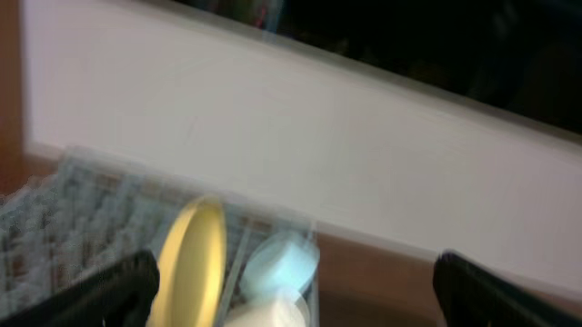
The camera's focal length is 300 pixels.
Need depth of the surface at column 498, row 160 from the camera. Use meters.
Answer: The camera is separated from the surface at column 498, row 160 by 0.652 meters.
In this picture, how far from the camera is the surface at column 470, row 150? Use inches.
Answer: The camera is separated from the surface at column 470, row 150 by 25.4 inches.
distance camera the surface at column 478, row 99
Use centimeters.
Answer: The estimated depth of the surface at column 478, row 99 from the camera is 61.8 centimeters.
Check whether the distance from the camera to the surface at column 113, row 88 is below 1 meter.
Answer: yes
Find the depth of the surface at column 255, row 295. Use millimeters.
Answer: The surface at column 255, row 295 appears at a camera distance of 389 millimeters.
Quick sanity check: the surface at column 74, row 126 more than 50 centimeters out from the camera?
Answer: yes
